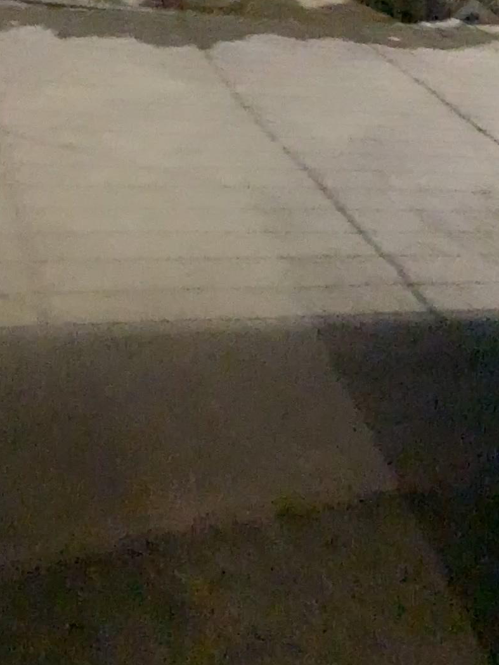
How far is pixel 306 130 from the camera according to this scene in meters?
3.53

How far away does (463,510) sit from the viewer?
188 centimetres

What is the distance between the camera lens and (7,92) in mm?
4208

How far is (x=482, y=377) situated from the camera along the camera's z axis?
2215mm

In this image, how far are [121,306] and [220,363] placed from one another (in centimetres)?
40

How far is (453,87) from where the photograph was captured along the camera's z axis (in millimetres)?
3748

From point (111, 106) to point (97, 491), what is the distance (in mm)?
2300

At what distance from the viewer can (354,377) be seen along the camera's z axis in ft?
7.41

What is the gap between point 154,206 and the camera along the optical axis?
312 cm

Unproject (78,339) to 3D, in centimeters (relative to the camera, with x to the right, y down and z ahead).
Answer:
(-43, 2, 250)

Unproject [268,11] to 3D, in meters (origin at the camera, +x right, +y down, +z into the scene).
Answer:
(0.09, -1.51, 4.66)

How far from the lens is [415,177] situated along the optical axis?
311 centimetres

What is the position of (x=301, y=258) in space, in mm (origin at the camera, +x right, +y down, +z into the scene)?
(142, -203, 2743)

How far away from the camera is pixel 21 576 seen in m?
1.82
